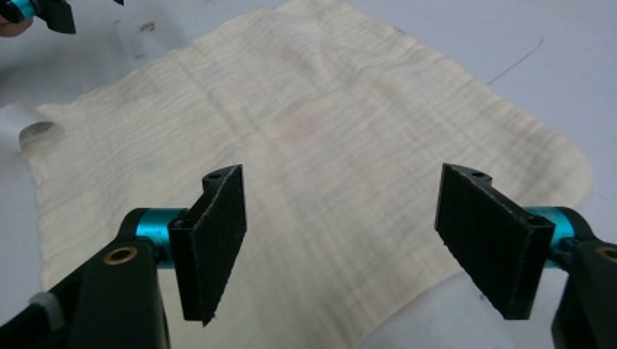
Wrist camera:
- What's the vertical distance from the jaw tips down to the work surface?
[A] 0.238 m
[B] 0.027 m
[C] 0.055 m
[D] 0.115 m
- C
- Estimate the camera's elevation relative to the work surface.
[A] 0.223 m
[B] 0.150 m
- B
